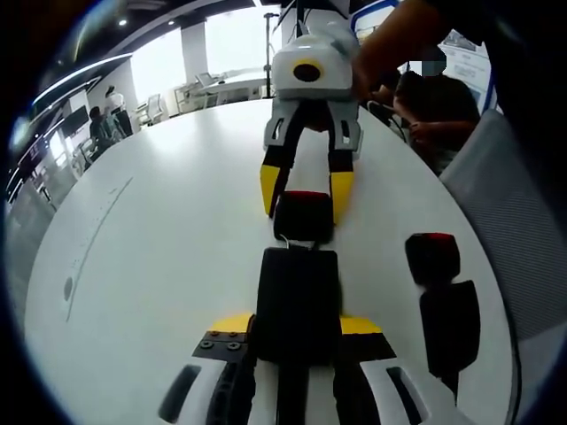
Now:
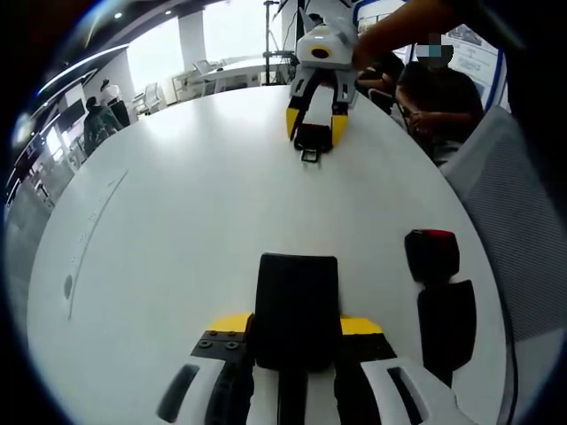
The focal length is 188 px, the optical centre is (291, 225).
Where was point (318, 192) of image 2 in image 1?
hidden
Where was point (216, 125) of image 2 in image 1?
[218, 137]
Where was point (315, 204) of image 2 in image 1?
hidden
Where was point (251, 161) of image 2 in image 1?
[251, 172]
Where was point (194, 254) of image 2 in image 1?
[194, 261]
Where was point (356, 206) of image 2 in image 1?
[356, 214]
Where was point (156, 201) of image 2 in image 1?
[157, 209]
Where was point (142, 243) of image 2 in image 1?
[142, 250]
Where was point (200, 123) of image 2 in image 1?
[202, 135]
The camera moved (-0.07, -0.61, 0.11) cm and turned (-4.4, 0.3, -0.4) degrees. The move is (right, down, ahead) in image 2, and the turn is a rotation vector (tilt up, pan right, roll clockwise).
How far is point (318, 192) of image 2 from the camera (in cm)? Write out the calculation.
Match in image 1: hidden, so can't triangulate
Estimated depth ≈ 19.5 cm
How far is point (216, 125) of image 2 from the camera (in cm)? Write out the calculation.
Match in image 1: (218, 137)
Lens distortion: too large to triangulate
Estimated depth ≈ 31.3 cm
